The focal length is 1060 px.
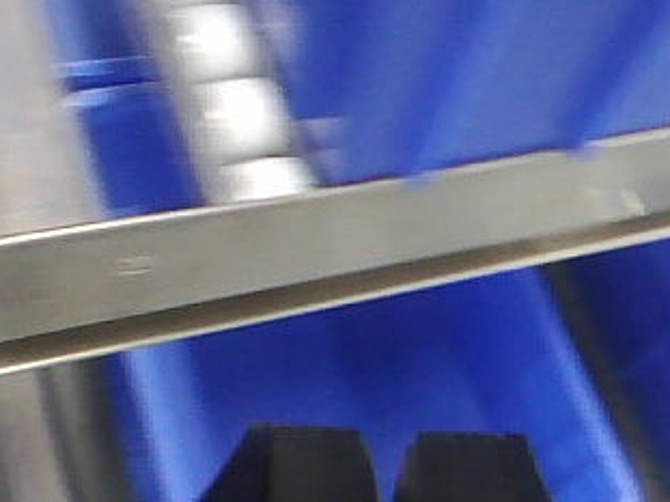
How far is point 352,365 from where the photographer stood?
93.2 centimetres

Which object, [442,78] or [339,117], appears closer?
[442,78]

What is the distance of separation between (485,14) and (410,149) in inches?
2.88

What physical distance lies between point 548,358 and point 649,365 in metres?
0.21

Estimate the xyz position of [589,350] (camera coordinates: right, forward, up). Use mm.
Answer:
(240, 995, -94)

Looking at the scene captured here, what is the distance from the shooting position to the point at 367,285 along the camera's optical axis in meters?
0.43

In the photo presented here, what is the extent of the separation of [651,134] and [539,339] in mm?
383

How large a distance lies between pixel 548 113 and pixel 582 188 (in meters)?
0.06

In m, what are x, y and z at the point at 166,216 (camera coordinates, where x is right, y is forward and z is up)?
(-0.054, 0.344, 0.011)

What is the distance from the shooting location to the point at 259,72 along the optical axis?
402mm

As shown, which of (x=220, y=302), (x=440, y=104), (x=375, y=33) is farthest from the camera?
(x=220, y=302)

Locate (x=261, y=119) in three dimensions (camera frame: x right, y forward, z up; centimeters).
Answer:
(-2.7, 39.5, 4.9)

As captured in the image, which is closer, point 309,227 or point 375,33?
point 375,33

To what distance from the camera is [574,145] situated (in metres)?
0.40

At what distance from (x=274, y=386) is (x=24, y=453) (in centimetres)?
22.1

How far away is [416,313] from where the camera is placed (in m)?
0.94

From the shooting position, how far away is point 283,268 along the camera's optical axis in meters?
0.40

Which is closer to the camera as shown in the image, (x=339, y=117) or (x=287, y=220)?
(x=339, y=117)

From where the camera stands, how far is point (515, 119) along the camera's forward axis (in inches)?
14.57

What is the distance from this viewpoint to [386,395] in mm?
932

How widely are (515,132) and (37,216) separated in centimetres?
16.7

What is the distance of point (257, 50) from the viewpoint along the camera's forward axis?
0.40 m

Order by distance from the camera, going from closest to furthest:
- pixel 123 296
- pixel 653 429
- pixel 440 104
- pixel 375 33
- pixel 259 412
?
1. pixel 375 33
2. pixel 440 104
3. pixel 123 296
4. pixel 259 412
5. pixel 653 429
